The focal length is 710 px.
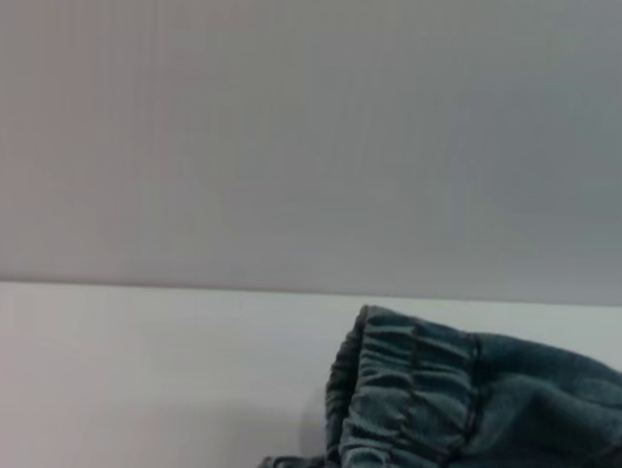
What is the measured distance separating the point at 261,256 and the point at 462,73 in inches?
5.19

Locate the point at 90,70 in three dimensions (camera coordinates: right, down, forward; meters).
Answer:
(-0.089, -0.066, 0.292)

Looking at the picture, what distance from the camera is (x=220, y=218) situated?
0.34m

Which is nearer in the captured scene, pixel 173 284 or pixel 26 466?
pixel 26 466

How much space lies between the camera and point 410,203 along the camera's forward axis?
1.159 feet

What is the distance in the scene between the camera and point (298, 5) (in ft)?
0.94

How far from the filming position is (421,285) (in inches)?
15.19

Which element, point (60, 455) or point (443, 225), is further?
point (443, 225)

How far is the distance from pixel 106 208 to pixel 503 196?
193mm

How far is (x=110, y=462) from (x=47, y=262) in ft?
0.38

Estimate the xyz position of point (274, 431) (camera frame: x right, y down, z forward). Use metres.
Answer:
(-0.015, 0.081, 0.293)

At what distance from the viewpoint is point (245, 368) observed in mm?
317

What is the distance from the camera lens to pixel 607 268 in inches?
15.50

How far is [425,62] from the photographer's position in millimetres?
308

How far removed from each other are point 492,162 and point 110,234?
18.6 cm

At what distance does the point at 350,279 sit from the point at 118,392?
0.444 ft

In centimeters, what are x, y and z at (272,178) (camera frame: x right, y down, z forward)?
(-1.8, -2.6, 33.4)

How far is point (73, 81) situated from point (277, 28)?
0.09 meters

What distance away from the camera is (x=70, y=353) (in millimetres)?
311

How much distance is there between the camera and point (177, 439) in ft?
0.93

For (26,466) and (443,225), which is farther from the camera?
(443,225)
